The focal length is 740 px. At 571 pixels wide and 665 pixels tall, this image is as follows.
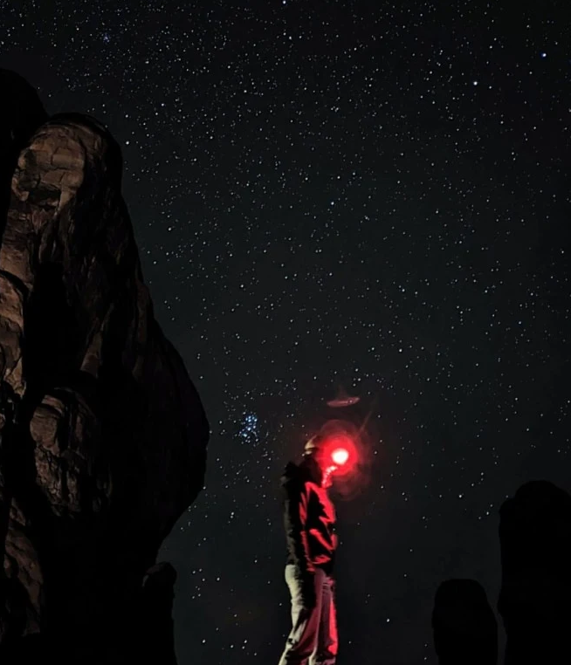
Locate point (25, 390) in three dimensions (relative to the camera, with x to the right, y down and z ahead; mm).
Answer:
(-4243, 912, 12356)

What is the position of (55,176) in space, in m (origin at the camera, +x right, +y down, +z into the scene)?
(-4.28, -2.92, 13.68)

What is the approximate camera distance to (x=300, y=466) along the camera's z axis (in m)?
8.56

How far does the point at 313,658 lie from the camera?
796cm

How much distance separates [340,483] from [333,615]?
5.83 ft

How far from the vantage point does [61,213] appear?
13674mm

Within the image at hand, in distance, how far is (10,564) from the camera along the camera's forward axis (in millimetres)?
11203

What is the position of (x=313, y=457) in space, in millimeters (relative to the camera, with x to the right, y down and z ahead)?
(331, 1421, 8743)

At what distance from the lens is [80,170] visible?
13.9 m

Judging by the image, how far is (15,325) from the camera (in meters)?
12.4

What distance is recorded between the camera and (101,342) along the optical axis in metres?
15.0

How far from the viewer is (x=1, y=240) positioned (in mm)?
12949

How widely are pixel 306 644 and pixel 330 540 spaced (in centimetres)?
108

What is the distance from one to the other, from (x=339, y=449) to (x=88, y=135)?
8702mm

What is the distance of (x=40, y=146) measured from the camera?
1376 cm
